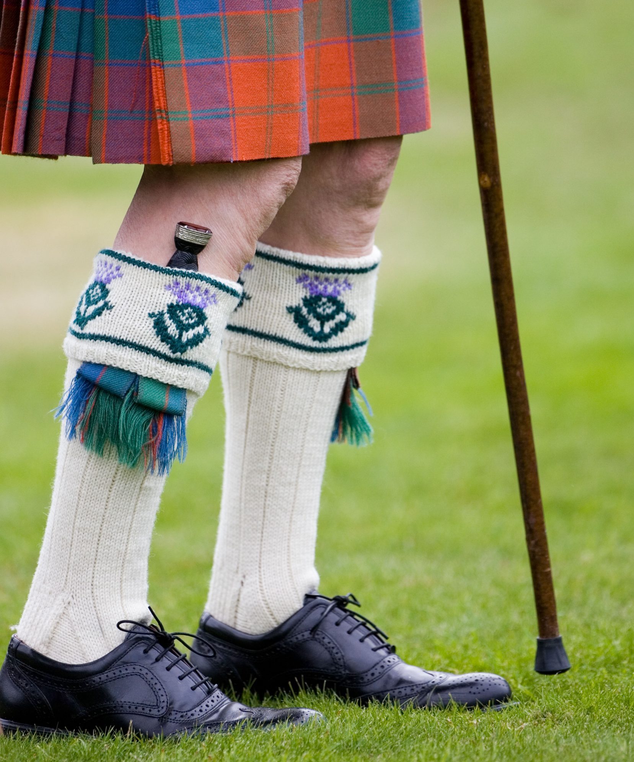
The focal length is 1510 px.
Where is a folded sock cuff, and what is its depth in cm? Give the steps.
Pixel: (150, 321)
Opposite edges: (76, 308), (222, 331)
Size in the image = sqrt((222 - 76)**2 + (331 - 308)**2) = 148 px
Actual size ~ 12.7 cm
Distance from the camera = focal length * actual size / size in the image = 1510 * 12.7 / 148 = 129.6 cm
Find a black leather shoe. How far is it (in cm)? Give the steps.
Pixel: (335, 659)
Opposite edges: (198, 634), (508, 689)
Size in the image = sqrt((508 - 198)**2 + (689 - 634)**2) = 315 px
Actual size ~ 31.4 cm
Distance from the camera = focal length * actual size / size in the image = 1510 * 31.4 / 315 = 150.5 cm
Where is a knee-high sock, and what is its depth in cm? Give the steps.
Pixel: (106, 478)
Opposite edges: (63, 661), (160, 267)
Size in the image = sqrt((160 - 63)**2 + (661 - 267)**2) = 406 px
Actual size ~ 35.8 cm
Distance from the camera = focal length * actual size / size in the image = 1510 * 35.8 / 406 = 133.1 cm
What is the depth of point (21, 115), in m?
1.305
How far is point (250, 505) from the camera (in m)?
1.514
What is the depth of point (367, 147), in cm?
145.5
